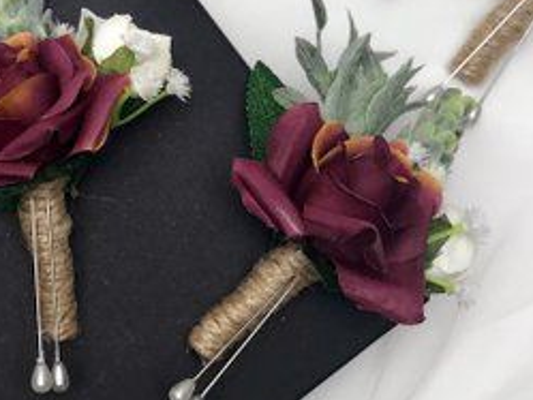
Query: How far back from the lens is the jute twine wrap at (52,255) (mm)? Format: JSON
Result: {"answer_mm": 492}
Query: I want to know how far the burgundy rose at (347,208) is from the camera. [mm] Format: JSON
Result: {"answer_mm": 466}
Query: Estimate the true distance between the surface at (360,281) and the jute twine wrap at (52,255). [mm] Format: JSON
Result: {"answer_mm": 91}
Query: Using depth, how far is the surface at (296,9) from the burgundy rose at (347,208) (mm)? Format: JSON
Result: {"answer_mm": 97}
